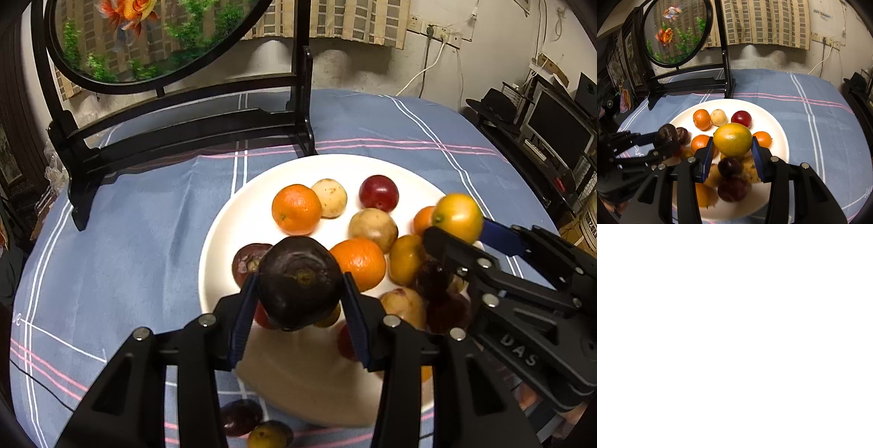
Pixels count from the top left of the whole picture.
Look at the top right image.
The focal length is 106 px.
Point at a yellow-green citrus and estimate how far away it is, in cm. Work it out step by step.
Position in the image: (732, 139)
Edge pixels: (713, 139), (752, 140)
Size in the image = sqrt((752 - 713)^2 + (140 - 139)^2) = 39 px
Physical size ≈ 3.9 cm
Distance from the camera = focal length * physical size / size in the image = 106 * 3.9 / 39 = 10.6 cm
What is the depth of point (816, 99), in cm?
24.2
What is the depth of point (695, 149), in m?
0.159
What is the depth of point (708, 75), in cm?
47.0
